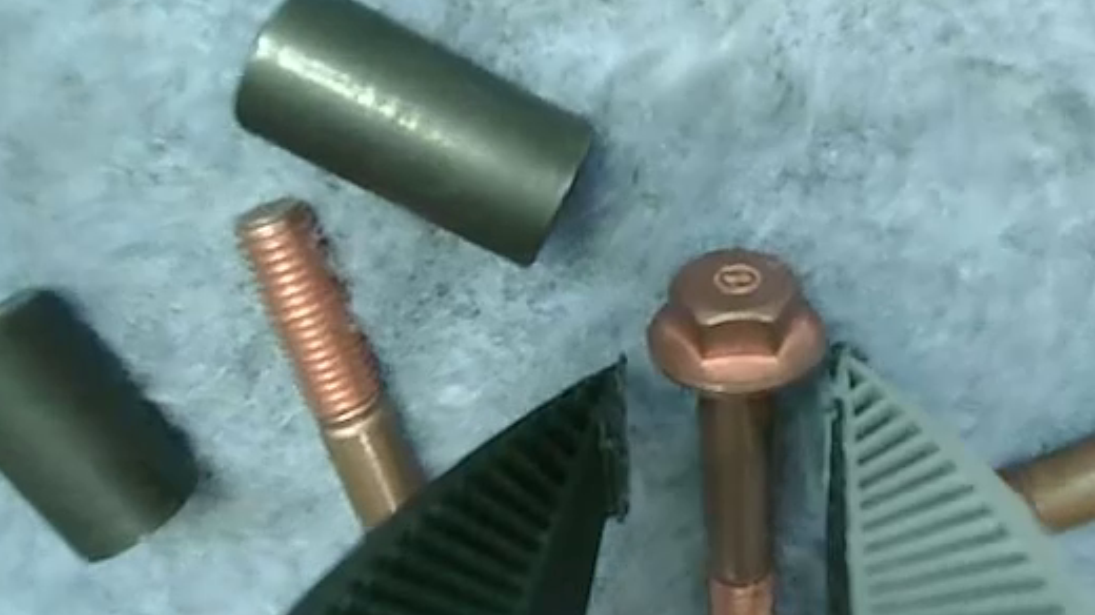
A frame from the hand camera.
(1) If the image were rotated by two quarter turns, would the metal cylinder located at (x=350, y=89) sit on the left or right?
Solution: Right.
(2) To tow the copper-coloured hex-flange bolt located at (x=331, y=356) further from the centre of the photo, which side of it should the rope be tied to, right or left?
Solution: Left.
